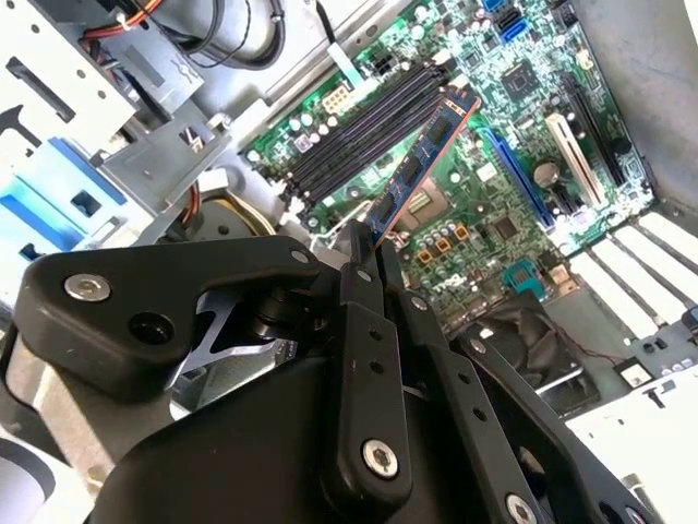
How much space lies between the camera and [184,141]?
0.280 meters

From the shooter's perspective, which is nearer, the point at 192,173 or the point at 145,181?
the point at 145,181

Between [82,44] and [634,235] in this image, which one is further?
[634,235]

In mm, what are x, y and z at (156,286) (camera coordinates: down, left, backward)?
(5, 35, -79)

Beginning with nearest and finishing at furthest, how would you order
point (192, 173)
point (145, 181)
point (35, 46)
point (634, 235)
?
point (35, 46) → point (145, 181) → point (192, 173) → point (634, 235)

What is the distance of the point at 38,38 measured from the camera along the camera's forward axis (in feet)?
0.554

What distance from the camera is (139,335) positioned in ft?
0.234

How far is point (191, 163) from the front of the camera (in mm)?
268

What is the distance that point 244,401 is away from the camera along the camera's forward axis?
7.0 centimetres

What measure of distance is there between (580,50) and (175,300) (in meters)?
0.332

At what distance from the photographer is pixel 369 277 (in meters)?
0.121

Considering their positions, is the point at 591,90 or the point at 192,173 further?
the point at 591,90

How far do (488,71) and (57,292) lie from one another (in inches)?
12.37

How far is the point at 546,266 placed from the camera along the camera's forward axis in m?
0.371

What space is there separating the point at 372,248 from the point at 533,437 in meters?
0.073

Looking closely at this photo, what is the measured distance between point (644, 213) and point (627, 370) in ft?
0.539

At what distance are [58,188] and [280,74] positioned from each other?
0.188m

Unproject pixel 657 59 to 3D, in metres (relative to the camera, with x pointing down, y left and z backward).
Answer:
(-0.115, -0.176, -0.243)

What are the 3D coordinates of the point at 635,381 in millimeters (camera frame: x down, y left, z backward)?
(72, -172, -256)

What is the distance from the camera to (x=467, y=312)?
0.412 m

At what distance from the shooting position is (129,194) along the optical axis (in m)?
0.204

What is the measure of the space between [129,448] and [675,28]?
0.286 metres

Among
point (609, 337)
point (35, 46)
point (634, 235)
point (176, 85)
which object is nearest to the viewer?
point (35, 46)
